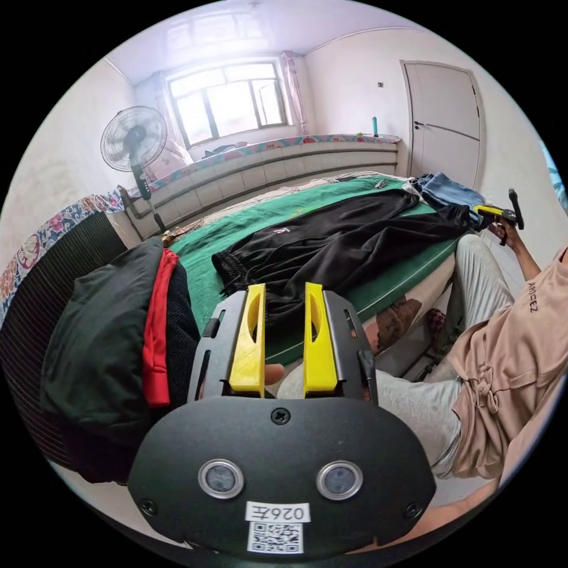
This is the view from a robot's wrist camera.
(1) Can you tell if point (x=279, y=207) is closer to the camera than point (x=361, y=344)?
Options: No | Yes
Solution: No
(2) Can you tell if point (x=381, y=228) is closer to the camera than point (x=320, y=344)?
Options: Yes | No
Solution: No
(3) Can you tell if point (x=353, y=257) is closer to the camera than point (x=196, y=236)?
Options: Yes | No
Solution: Yes
(4) Find the distance between point (x=336, y=258) and the camera.
Options: 0.37 meters | 0.62 meters
Solution: 0.37 meters
(5) Estimate the true distance between point (x=279, y=207) and point (x=353, y=257).
Options: 0.26 meters | 1.17 meters | 0.55 meters
Solution: 0.55 meters
(6) How far does point (x=361, y=344) sit from point (x=320, y=344)?
Solution: 0.02 meters
